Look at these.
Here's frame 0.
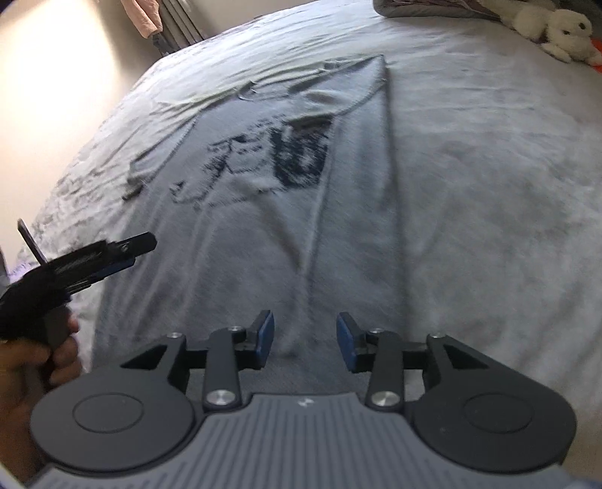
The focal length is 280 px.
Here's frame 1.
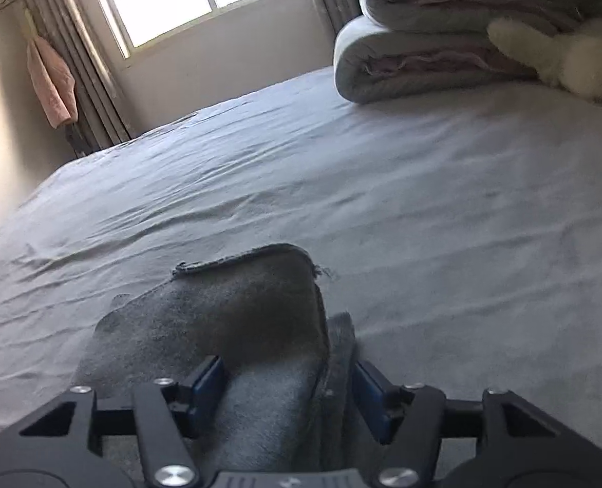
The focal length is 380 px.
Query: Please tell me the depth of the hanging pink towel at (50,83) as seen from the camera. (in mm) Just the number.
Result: 1867
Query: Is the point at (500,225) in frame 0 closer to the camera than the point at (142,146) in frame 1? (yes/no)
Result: yes
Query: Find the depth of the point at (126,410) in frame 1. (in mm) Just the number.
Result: 78
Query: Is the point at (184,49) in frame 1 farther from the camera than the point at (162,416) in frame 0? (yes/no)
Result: yes
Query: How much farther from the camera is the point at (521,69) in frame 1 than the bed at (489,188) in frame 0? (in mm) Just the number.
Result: 299
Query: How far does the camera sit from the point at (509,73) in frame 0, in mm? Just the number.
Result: 274
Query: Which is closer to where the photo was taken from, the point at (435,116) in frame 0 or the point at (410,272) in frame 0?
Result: point at (410,272) in frame 0
